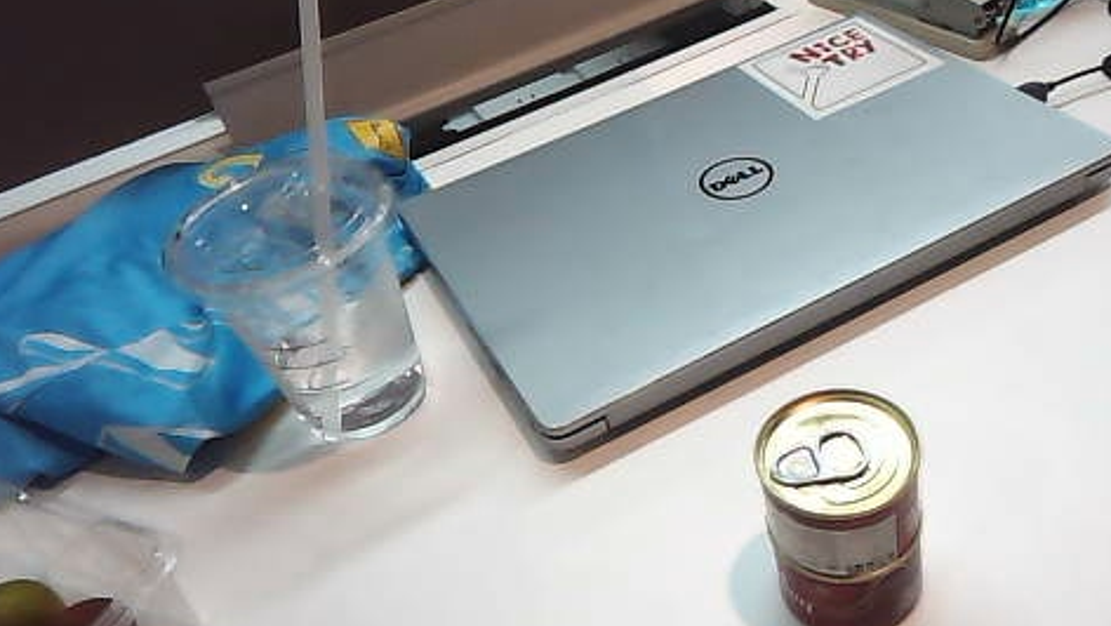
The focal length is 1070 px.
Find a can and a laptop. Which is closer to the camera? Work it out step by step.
Can: pixel (836, 453), depth ≈ 35.4 cm
Laptop: pixel (653, 250), depth ≈ 53.5 cm
Depths: 35.4 < 53.5
Closer to the camera: can
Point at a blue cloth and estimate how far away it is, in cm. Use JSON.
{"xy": [67, 356], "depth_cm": 51.4}
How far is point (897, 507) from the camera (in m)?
0.341
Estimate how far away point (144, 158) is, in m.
0.711
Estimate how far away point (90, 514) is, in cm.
41.7
